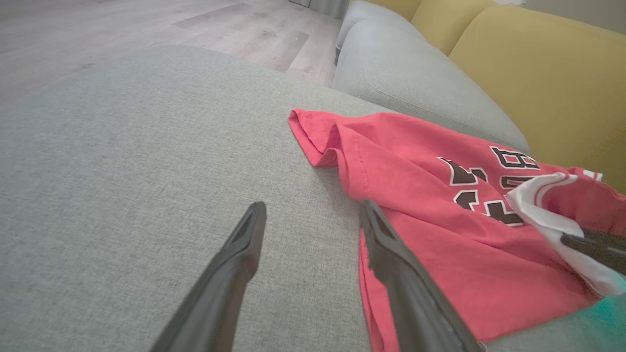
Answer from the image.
Depth estimate for the spot at x=297, y=36, please.
a) 302.0 centimeters
b) 457.1 centimeters
c) 199.5 centimeters
d) 691.8 centimeters
=> c)
What's the camera's distance to the spot at x=460, y=293?
a) 10.1 centimeters
b) 17.8 centimeters
c) 31.1 centimeters
=> b)
how about the spot at x=494, y=123, is it farther than 40 centimeters from the camera
a) Yes
b) No
=> a)
Estimate the real-world distance between the spot at x=297, y=36 and the spot at x=494, y=123.
a) 336.9 centimeters
b) 176.5 centimeters
c) 92.4 centimeters
d) 643.2 centimeters
=> b)
